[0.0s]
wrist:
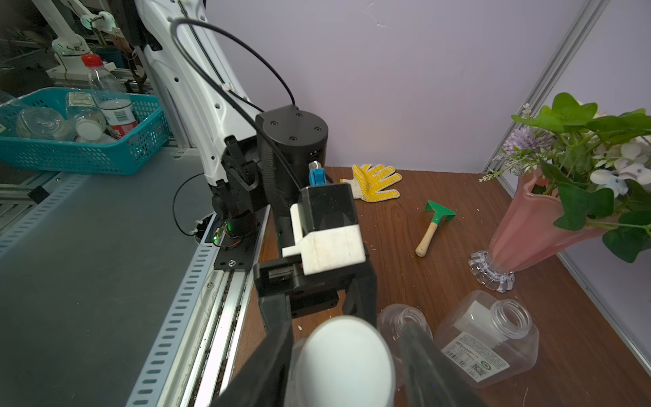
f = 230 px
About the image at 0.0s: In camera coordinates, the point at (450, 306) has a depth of 45.2 centimeters.
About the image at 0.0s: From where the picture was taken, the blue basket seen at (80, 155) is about 57.4 centimeters away.
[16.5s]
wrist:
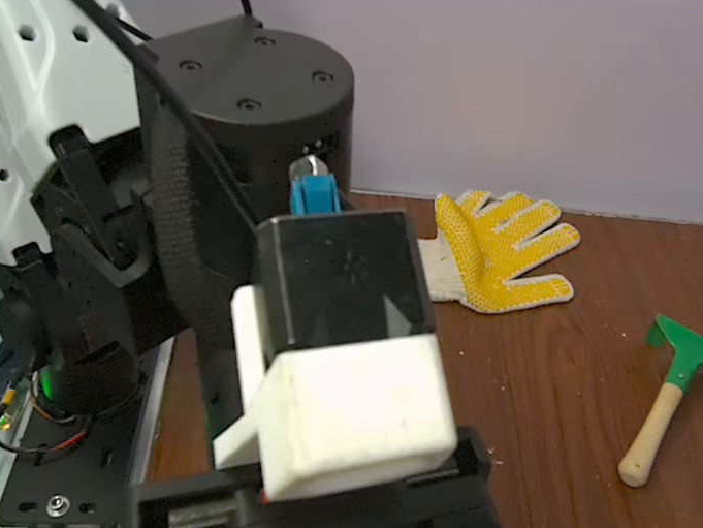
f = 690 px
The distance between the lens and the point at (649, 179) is 75.2 centimeters.
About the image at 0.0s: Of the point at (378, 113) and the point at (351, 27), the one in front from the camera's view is the point at (351, 27).
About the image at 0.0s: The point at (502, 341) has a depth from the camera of 28.0 centimeters.
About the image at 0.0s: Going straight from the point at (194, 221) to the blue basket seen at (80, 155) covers 34.5 centimeters.
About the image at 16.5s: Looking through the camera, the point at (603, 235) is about 73.6 centimeters away.
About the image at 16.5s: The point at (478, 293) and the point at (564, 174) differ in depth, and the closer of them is the point at (478, 293).
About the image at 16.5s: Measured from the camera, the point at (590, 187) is 76.1 centimeters away.
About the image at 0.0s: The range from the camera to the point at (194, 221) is 53.8 centimeters.
